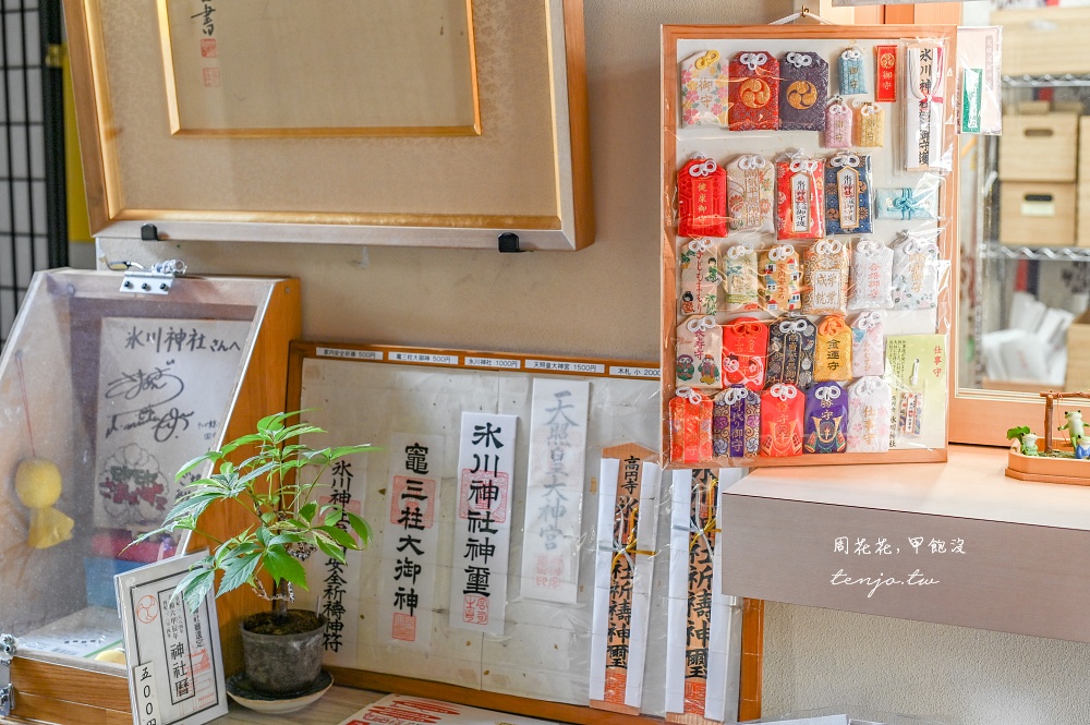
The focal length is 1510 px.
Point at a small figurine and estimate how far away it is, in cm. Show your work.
Pixel: (43, 502)
Edge pixels: (32, 458), (52, 545)
Apparent size = √((52 − 32)² + (545 − 458)²) = 89 px
Real size ≈ 10.3 cm
Distance = focal length × real size / apparent size = 1510 × 10.3 / 89 = 174.8 cm
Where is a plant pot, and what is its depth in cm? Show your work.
Pixel: (282, 659)
Edge pixels: (245, 663), (322, 653)
Apparent size = √((322 − 245)² + (663 − 653)²) = 78 px
Real size ≈ 8.2 cm
Distance = focal length × real size / apparent size = 1510 × 8.2 / 78 = 158.7 cm
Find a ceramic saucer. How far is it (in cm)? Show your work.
Pixel: (275, 702)
Edge pixels: (228, 693), (332, 685)
Apparent size = √((332 − 228)² + (693 − 685)²) = 104 px
Real size ≈ 11.1 cm
Distance = focal length × real size / apparent size = 1510 × 11.1 / 104 = 161.2 cm
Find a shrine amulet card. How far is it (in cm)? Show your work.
Pixel: (924, 107)
Edge pixels: (923, 169), (925, 44)
Apparent size = √((925 − 923)² + (169 − 44)²) = 125 px
Real size ≈ 12.2 cm
Distance = focal length × real size / apparent size = 1510 × 12.2 / 125 = 147.4 cm
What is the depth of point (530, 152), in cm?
158.1
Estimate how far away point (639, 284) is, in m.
1.619
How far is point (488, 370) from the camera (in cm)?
167.4
